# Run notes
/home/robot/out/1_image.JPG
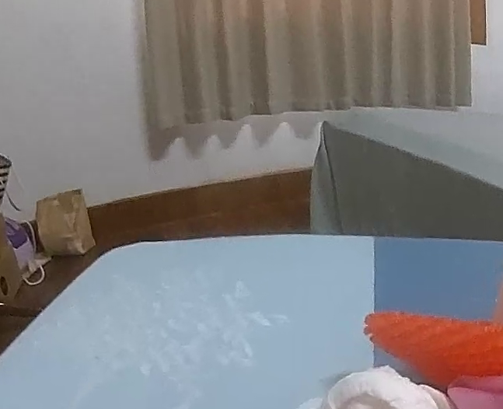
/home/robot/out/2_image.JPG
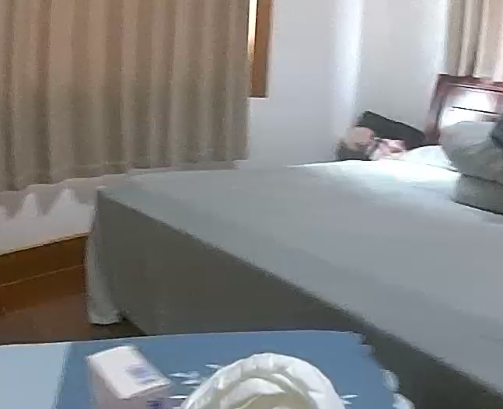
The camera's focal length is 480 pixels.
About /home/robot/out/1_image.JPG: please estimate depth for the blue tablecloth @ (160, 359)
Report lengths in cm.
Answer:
29.2 cm
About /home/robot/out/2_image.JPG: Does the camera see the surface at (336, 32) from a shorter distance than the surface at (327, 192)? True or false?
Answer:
false
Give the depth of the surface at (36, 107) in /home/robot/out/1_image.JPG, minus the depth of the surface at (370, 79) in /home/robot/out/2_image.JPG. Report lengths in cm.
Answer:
-130.6 cm
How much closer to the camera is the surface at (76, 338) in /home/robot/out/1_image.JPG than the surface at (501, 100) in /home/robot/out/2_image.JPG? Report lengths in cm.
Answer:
211.3 cm
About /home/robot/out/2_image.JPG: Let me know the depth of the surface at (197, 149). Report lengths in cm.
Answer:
240.0 cm
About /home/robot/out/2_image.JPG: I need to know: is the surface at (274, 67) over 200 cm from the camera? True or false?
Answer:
true
